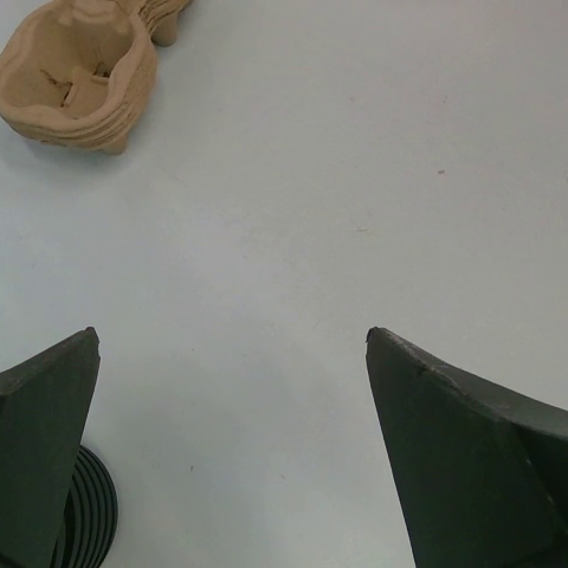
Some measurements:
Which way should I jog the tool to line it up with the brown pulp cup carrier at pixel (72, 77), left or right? left
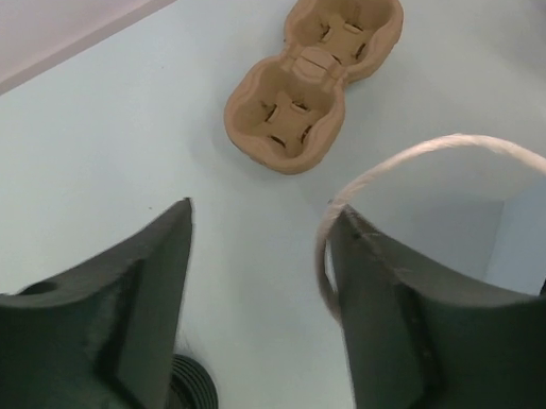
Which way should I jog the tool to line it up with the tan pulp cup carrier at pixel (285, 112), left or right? right
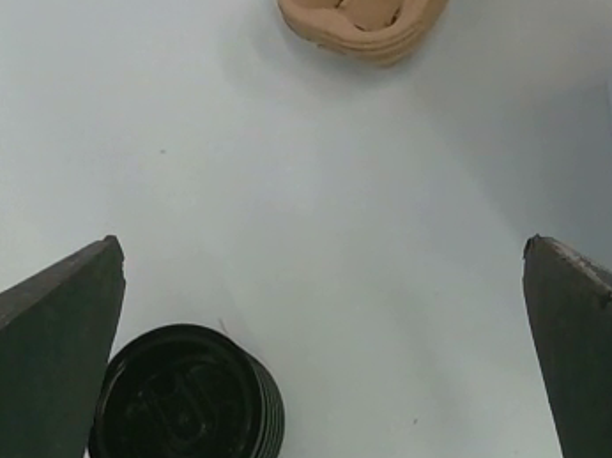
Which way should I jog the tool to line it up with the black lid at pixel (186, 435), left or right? left
